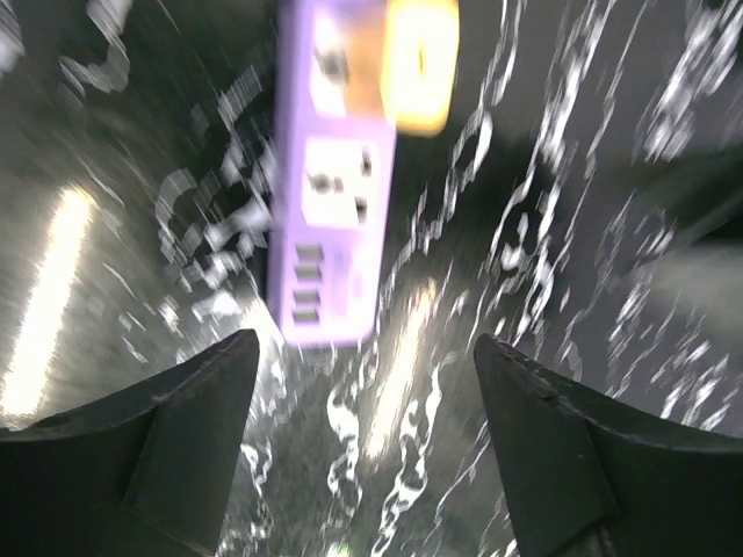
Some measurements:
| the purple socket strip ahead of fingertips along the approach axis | 91mm |
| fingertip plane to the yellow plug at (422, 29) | 87mm |
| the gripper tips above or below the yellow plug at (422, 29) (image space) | below |
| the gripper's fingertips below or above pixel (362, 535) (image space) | above |
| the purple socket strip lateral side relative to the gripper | left |
